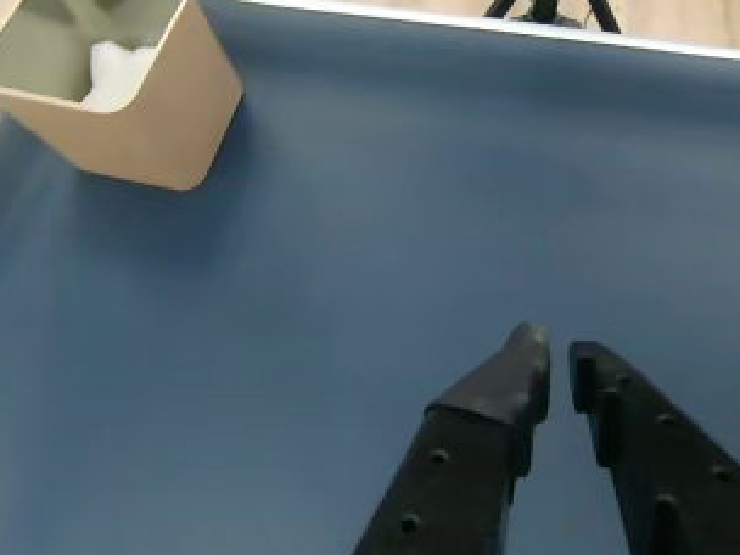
**What's the distance to the point at <212, 181> from the camera position?**
roughly 32.8 cm

**how far away is the point at <130, 342> from the camera in this shot**
roughly 31.4 cm

**please estimate depth for the point at <536, 152>**
roughly 30.8 cm

